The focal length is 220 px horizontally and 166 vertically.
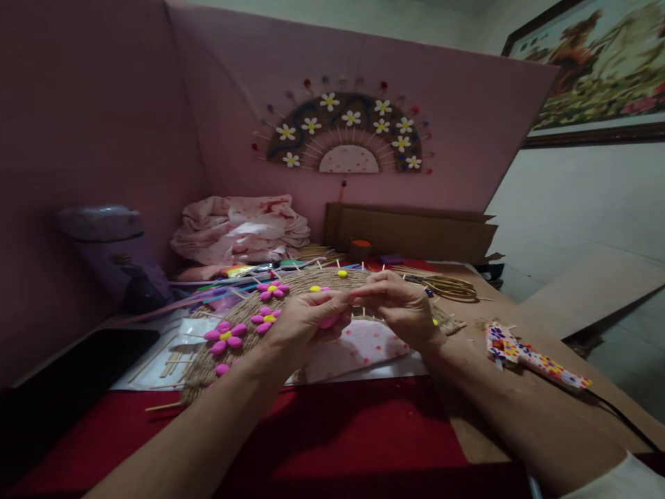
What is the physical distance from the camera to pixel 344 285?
368 millimetres

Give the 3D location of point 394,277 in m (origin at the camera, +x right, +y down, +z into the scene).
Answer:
(0.080, 0.047, 0.270)

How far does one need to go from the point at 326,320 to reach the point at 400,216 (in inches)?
18.95

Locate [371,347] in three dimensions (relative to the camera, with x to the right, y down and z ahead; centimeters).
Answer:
(5.6, 18.2, 29.8)

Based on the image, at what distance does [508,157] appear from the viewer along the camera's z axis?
525 mm

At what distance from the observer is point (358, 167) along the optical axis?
1.738 ft

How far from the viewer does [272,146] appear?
0.51 meters

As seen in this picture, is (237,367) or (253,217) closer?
(237,367)

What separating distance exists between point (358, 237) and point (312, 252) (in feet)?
0.45

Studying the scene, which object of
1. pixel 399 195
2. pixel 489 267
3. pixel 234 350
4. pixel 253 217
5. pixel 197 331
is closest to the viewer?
pixel 234 350

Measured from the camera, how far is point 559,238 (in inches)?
46.71

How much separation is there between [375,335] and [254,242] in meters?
0.37

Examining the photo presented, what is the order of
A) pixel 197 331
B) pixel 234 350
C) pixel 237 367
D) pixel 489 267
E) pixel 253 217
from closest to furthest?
pixel 237 367, pixel 234 350, pixel 197 331, pixel 253 217, pixel 489 267

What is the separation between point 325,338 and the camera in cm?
24.9

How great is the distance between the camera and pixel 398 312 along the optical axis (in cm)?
23.3

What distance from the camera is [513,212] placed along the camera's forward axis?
1474 mm

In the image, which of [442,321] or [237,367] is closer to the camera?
[237,367]

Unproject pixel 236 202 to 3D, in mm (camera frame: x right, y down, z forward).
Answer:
(-215, -144, 512)

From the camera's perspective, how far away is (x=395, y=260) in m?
0.59

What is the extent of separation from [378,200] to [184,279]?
500 millimetres

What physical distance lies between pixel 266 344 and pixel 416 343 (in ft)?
0.52

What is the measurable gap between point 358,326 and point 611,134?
1673mm

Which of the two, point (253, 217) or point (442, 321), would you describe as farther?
point (253, 217)
